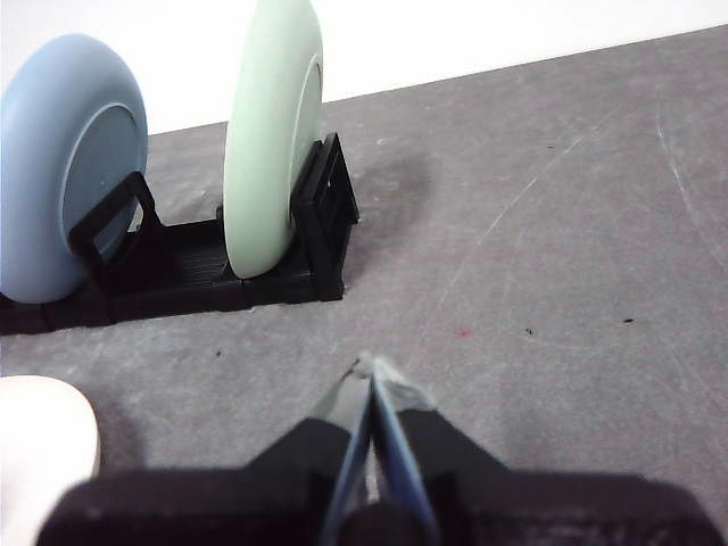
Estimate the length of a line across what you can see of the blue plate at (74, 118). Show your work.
True span ~ 17.6 cm
Edge pixels: (73, 34), (73, 289)
Apparent span = 289 - 34 = 255 px
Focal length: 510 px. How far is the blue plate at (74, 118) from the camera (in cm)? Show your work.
Depth = focal length * true span / apparent span = 510 * 17.6 / 255 = 35.2 cm
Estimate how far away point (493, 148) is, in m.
0.505
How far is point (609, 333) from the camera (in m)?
0.281
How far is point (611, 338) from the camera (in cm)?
27.7
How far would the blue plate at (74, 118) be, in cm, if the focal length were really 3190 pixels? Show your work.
Depth = focal length * true span / apparent span = 3190 * 17.6 / 255 = 220.2 cm
